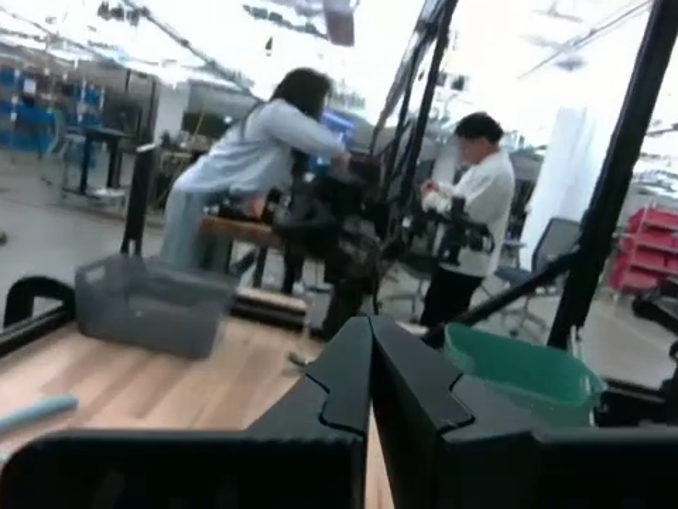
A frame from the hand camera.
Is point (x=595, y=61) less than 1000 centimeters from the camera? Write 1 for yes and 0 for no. 1
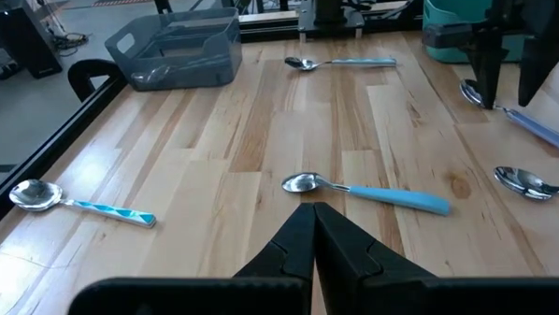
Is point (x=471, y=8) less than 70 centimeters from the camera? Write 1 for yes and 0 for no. 1
